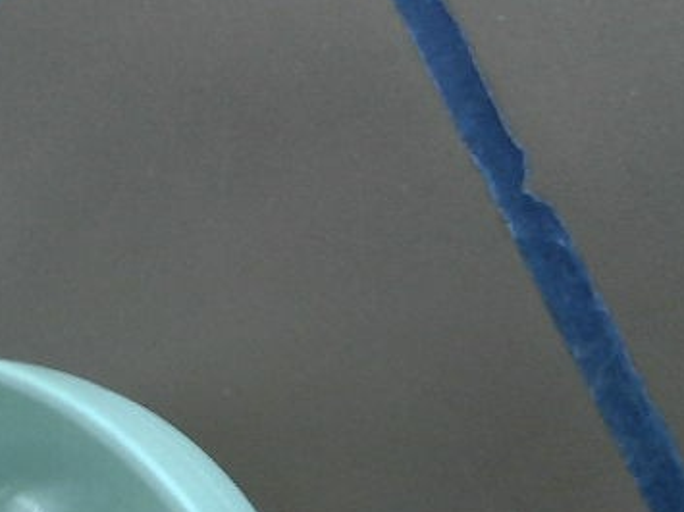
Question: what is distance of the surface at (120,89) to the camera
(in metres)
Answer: 0.202 m

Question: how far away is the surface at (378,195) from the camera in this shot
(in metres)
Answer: 0.191 m

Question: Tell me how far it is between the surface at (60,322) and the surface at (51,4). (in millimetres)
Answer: 76 mm

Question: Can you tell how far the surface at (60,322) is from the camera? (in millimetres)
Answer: 202 mm

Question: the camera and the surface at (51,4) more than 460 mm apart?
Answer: no

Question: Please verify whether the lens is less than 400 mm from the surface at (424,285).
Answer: yes

